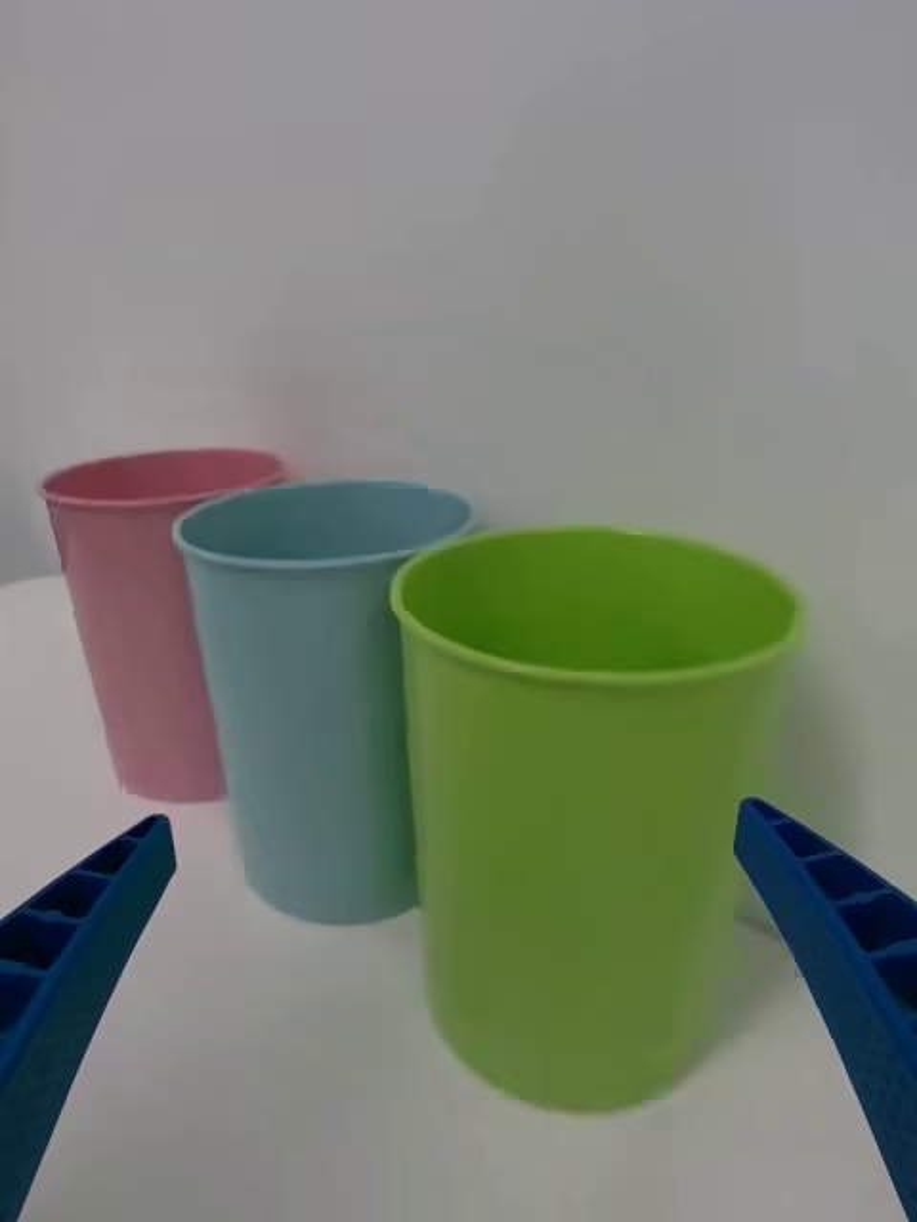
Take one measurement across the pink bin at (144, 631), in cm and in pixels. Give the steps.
Real size ≈ 23.1 cm
Edge pixels: (110, 751), (170, 452)
Apparent size = √((170 − 110)² + (751 − 452)²) = 305 px
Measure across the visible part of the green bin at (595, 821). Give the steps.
Real size ≈ 26.8 cm
Edge pixels: (499, 1088), (610, 530)
Apparent size = √((610 − 499)² + (1088 − 530)²) = 569 px
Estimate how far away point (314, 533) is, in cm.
47.7
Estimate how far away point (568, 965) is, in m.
0.30
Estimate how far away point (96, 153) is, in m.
0.60
